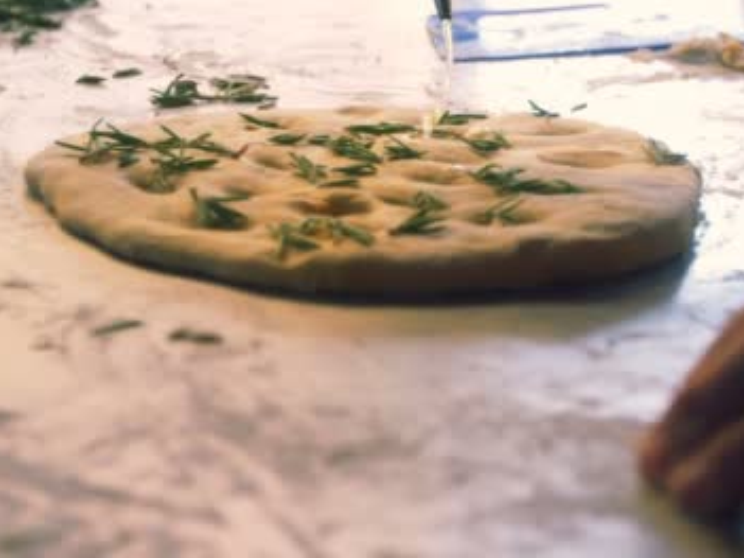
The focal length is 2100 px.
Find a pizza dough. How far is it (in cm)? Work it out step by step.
Position in the image: (376, 198)
Edges: (32, 192), (694, 211)
Size in pixels = √((694 - 32)² + (211 - 192)²) = 662 px
Real size ≈ 27.0 cm
Depth = focal length · real size / size in pixels = 2100 · 27.0 / 662 = 85.6 cm
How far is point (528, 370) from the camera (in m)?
0.74
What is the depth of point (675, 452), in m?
0.66
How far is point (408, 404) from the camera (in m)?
0.72
